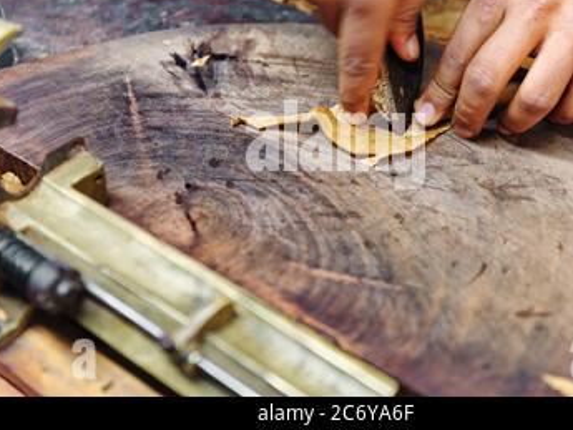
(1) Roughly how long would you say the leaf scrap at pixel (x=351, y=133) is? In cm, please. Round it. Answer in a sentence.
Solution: The length of the leaf scrap at pixel (x=351, y=133) is about 12 centimeters.
